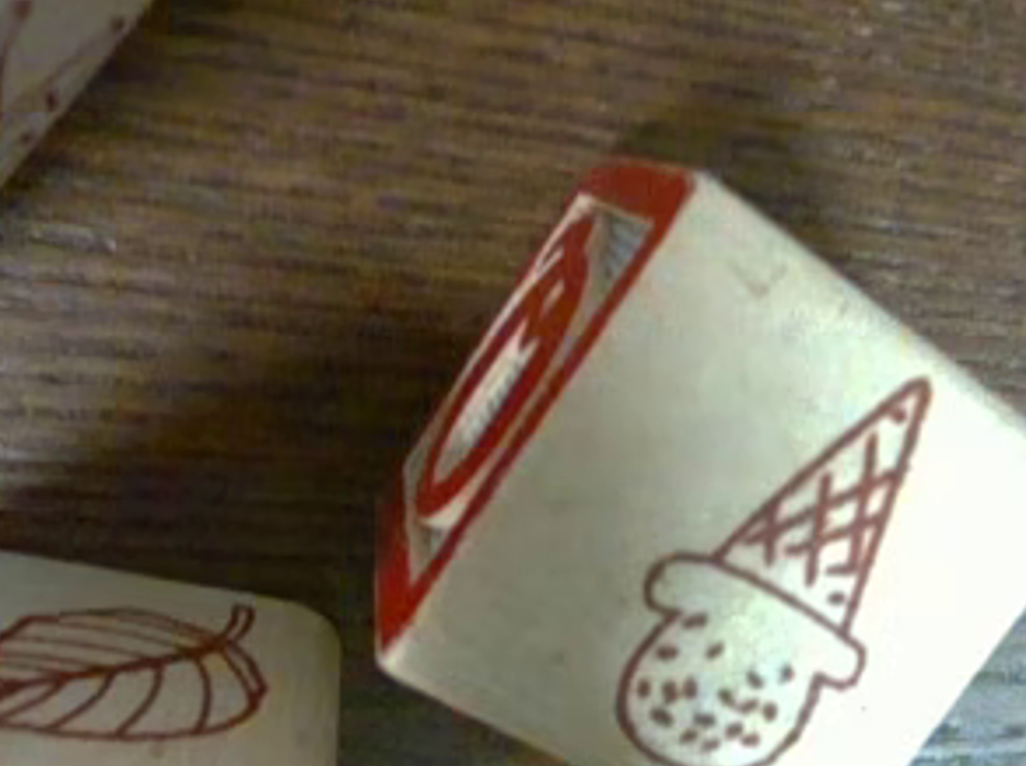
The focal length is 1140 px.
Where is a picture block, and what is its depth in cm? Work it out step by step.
Position in the image: (733, 519)
Endpoints: (545, 748), (871, 306)
Apparent size = sqrt((871 - 545)**2 + (748 - 306)**2) = 549 px
Physical size ~ 2.9 cm
Depth = focal length * physical size / apparent size = 1140 * 2.9 / 549 = 6.0 cm
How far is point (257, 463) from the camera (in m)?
0.083
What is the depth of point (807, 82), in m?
0.083
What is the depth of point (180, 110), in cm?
7.4
